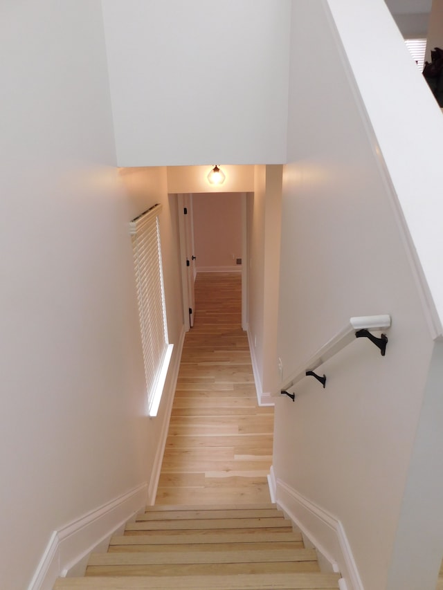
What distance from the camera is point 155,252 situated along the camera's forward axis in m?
3.71

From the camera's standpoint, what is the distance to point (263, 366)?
4.40 m

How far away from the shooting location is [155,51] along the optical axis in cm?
215

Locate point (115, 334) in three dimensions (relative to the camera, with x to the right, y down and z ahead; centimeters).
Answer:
(-57, 21, 224)

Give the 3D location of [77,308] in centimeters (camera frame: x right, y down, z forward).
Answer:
(-58, 5, 167)

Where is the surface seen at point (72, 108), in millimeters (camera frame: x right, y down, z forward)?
(-579, -725, 1625)

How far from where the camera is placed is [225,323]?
6.57 meters

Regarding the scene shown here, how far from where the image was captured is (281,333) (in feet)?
9.06

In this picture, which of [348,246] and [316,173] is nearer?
[348,246]

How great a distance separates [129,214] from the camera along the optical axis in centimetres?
268

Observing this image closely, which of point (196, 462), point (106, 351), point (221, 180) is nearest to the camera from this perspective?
point (106, 351)

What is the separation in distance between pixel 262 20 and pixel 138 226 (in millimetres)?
1370

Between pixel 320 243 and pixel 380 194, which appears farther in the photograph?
pixel 320 243

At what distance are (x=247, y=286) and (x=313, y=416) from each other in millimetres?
4254

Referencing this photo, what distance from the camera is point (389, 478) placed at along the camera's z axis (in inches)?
41.5

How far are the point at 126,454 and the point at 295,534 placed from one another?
1045 millimetres

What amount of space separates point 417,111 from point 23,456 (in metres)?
1.48

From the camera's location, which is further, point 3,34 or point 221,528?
point 221,528

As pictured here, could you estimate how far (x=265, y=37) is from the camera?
2143 mm

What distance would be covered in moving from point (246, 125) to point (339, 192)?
1.08 metres

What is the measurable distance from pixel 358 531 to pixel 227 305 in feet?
19.6

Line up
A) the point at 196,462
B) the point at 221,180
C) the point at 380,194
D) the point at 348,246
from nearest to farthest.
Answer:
the point at 380,194, the point at 348,246, the point at 196,462, the point at 221,180

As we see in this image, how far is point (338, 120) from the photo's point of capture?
1363 millimetres
